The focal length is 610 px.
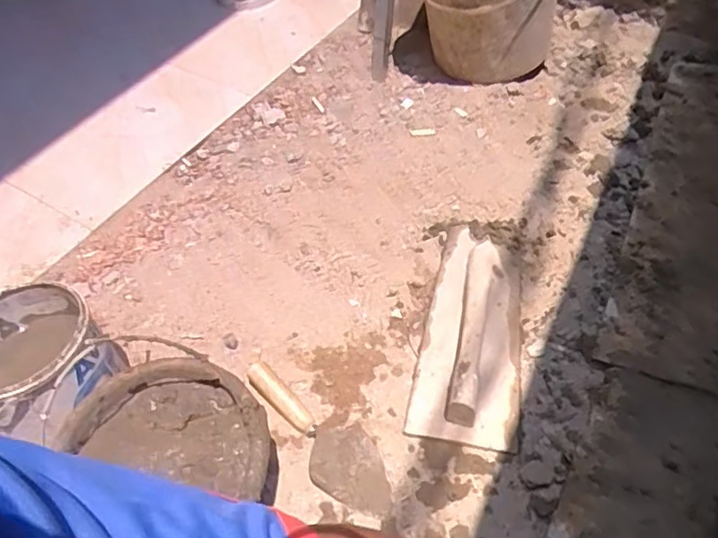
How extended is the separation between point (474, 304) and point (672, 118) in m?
0.658

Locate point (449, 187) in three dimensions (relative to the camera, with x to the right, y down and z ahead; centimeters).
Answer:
(16.9, -15.4, 115.0)

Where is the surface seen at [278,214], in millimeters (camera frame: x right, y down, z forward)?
(-149, -101, 1121)

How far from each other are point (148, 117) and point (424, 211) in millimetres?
654

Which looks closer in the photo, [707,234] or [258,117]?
[707,234]

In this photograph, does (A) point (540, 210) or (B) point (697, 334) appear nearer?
(B) point (697, 334)

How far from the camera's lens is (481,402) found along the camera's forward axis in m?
0.857

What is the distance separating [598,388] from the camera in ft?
2.875

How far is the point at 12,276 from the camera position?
1073mm

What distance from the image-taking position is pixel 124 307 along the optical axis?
3.251ft

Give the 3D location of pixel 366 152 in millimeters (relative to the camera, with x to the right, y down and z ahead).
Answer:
(14, -232, 1213)

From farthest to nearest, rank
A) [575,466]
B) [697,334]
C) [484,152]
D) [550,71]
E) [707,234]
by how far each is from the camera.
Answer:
[550,71]
[484,152]
[707,234]
[697,334]
[575,466]

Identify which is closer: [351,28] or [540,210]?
[540,210]

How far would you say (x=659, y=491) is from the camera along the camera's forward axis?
763 mm

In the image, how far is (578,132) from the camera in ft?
4.032

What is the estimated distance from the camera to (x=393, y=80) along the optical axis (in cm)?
136.4

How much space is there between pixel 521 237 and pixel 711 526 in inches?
19.85

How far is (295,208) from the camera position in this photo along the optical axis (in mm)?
1122

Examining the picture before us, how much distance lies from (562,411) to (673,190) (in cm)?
50.1

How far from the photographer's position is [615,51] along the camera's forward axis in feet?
4.511

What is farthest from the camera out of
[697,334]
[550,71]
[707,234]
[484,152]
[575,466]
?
[550,71]

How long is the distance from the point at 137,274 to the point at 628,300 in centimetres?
80.9

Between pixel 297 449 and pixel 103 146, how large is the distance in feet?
2.839
